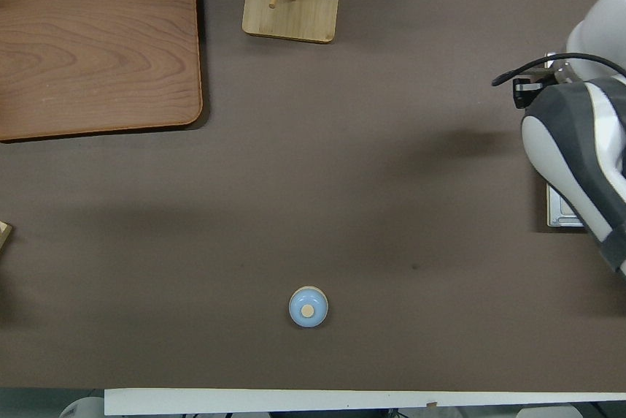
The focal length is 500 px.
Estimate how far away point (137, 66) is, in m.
0.854
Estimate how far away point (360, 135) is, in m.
0.854
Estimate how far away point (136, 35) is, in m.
0.859
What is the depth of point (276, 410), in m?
0.820
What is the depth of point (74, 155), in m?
0.845
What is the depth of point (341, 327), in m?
0.831
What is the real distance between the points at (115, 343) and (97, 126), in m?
0.358
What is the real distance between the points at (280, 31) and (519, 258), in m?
0.560
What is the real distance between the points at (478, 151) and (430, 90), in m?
0.132
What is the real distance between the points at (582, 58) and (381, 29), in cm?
40.2
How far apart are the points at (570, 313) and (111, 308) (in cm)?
75.9
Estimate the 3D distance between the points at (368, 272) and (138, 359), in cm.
40.2
